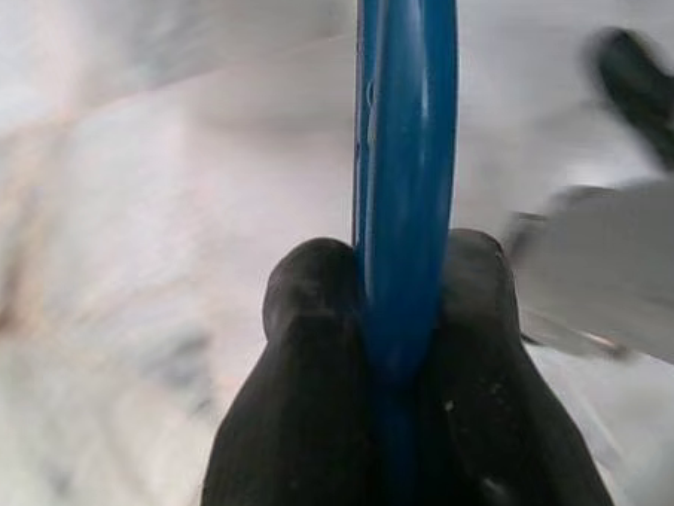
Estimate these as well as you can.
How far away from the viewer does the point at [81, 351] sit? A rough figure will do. 0.70 m
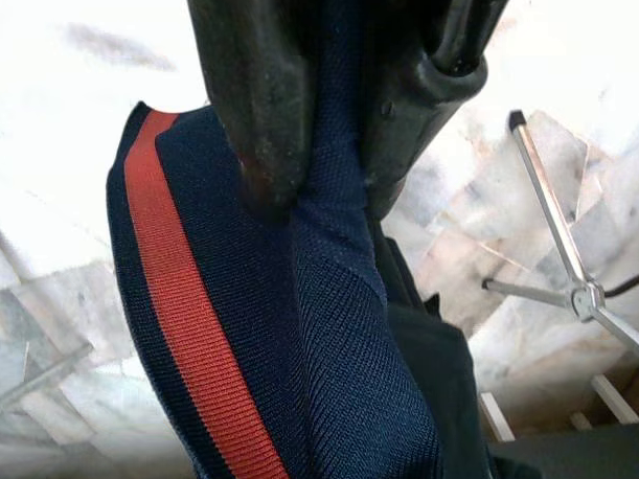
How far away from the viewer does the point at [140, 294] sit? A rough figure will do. 0.10 m
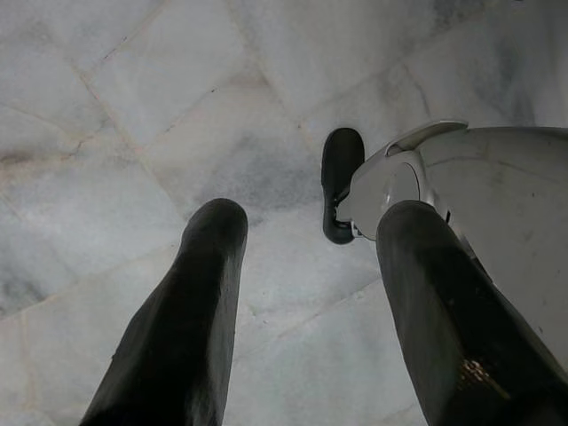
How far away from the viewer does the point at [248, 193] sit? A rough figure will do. 0.60 m
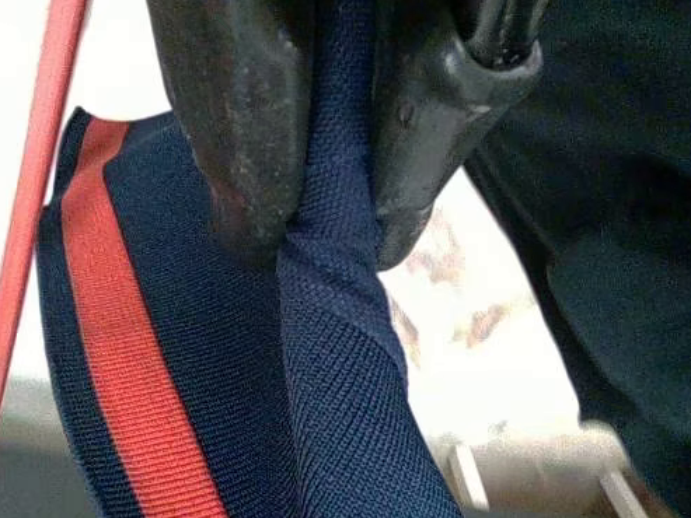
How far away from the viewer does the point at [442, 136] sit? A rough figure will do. 0.06 m
